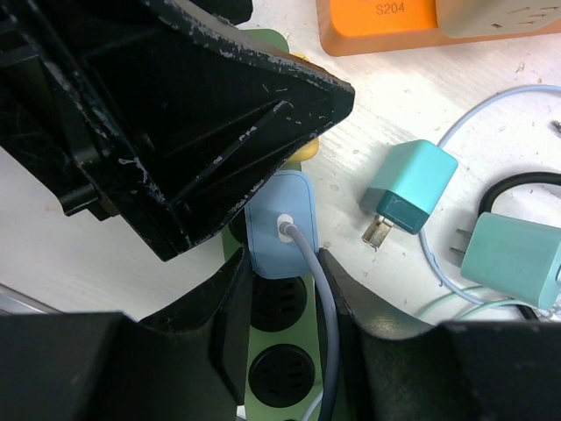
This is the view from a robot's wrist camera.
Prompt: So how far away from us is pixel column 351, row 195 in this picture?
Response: 0.213 m

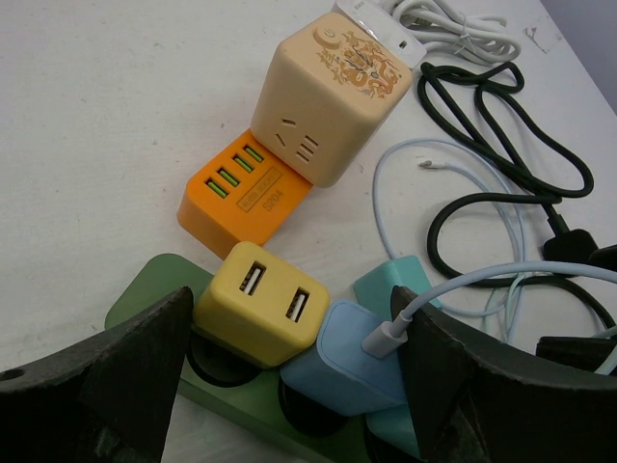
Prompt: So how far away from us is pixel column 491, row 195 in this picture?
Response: 0.288 m

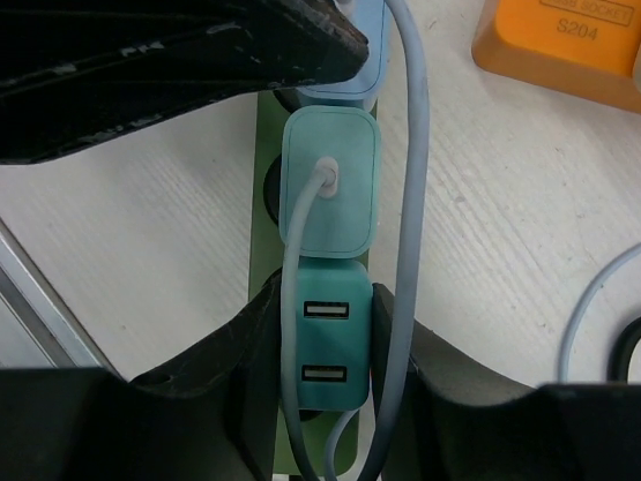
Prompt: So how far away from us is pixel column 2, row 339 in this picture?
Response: 0.214 m

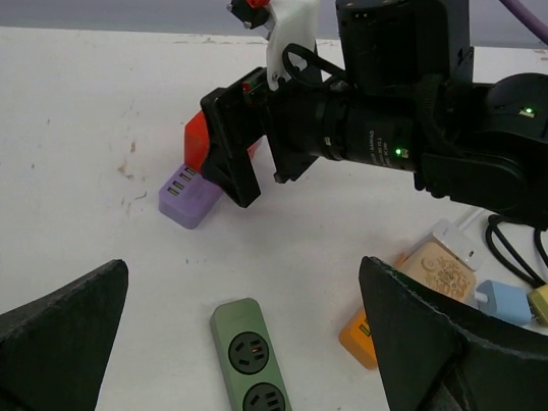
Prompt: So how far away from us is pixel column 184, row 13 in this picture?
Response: 0.588 m

